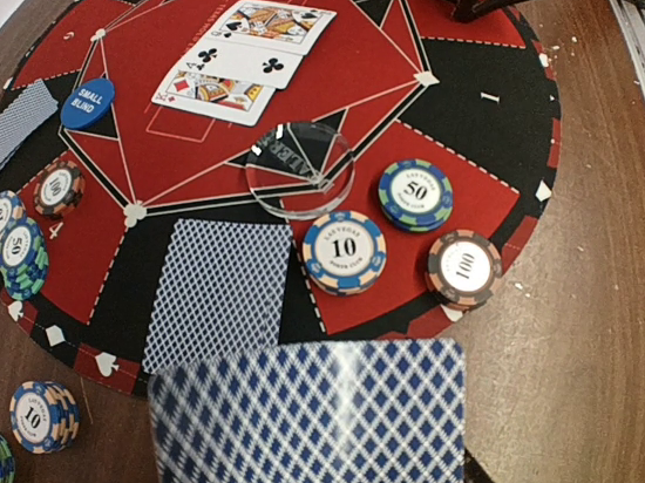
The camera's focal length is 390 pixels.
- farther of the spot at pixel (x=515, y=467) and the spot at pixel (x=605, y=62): the spot at pixel (x=605, y=62)
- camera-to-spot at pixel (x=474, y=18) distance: 0.263 m
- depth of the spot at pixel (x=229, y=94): 0.245 m
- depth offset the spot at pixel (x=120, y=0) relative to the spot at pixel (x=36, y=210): 0.096 m
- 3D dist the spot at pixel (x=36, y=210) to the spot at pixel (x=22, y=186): 0.044 m
